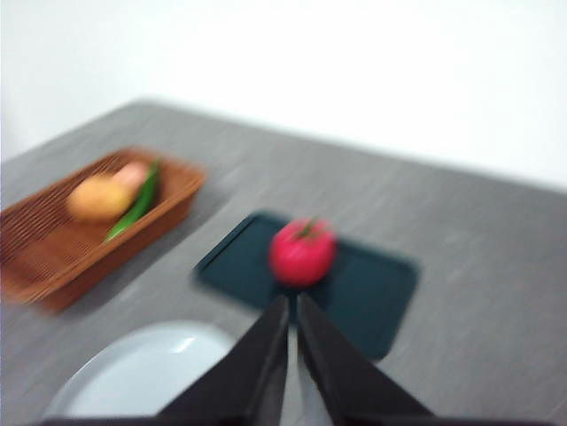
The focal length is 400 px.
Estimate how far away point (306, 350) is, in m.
0.097
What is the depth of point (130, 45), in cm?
93.4
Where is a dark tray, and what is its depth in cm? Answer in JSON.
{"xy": [365, 292], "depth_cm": 49.5}
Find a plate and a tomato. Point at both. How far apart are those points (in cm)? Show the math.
Plate: at (138, 373), depth ≈ 41.6 cm
Tomato: at (302, 248), depth ≈ 47.1 cm
Offset across the image ≈ 21.1 cm
Depth offset = 47.1 - 41.6 = 5.5 cm
Total distance = √(offset across the image² + depth offset²) = √(21.1² + 5.5²) = 21.8 cm
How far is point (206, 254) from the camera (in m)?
0.562
